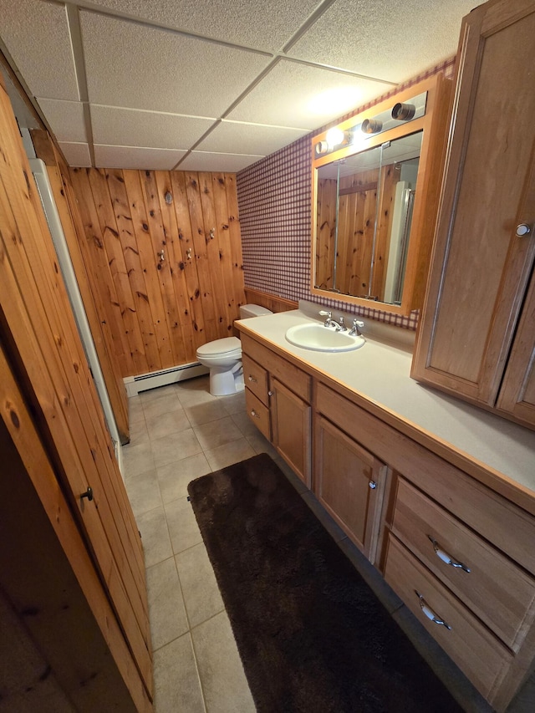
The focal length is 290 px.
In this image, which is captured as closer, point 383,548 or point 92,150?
point 383,548

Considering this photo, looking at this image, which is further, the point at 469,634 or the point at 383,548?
the point at 383,548

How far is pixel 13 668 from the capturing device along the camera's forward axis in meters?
0.61

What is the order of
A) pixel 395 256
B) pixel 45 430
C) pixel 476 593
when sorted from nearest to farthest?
pixel 45 430 < pixel 476 593 < pixel 395 256

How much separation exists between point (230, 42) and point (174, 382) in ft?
8.67

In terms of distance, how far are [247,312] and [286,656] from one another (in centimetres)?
235

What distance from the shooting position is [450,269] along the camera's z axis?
0.93m

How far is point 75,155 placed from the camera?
1.94 meters

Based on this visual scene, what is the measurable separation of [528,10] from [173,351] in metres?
2.91

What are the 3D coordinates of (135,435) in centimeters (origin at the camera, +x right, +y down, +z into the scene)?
(-103, 62, 228)

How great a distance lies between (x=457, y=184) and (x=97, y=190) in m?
2.58

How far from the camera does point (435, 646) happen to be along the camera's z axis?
1.06m

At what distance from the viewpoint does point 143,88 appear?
3.78 feet

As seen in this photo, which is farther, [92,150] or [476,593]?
[92,150]

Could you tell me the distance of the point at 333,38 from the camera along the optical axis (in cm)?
93

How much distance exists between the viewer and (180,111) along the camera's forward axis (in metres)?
1.38

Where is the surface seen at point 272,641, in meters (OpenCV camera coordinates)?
(0.02, 1.06, 1.09)

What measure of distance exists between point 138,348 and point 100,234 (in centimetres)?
103

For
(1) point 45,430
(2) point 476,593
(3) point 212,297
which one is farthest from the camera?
(3) point 212,297

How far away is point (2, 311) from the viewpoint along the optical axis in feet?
1.56

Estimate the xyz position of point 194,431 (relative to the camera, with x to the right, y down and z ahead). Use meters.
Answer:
(-0.57, 0.59, 2.29)

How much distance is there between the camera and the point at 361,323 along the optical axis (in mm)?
1575

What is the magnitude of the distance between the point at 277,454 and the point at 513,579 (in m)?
1.42
